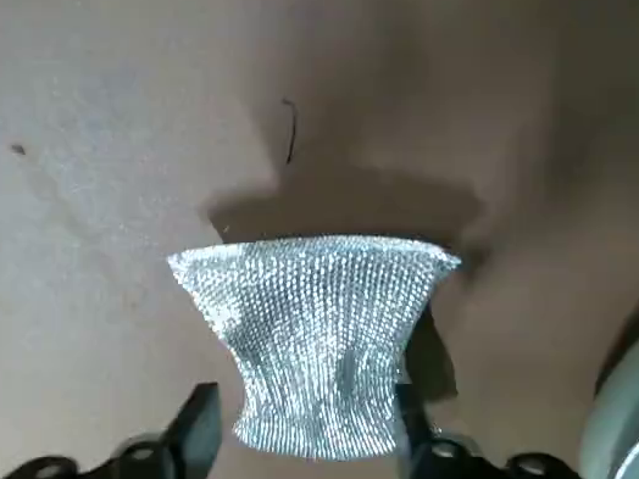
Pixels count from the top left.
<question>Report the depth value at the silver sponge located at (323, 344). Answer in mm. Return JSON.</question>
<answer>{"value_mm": 165}</answer>
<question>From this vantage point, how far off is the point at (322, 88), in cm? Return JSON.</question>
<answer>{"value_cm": 13.8}</answer>
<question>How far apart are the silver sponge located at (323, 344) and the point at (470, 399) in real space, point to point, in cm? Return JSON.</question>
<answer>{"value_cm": 9.1}</answer>
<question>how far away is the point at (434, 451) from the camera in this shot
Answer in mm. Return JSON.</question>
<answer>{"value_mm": 103}</answer>
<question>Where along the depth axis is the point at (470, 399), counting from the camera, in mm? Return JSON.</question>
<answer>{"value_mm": 214}</answer>
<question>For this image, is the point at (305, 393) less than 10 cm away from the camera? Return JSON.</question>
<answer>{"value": false}</answer>
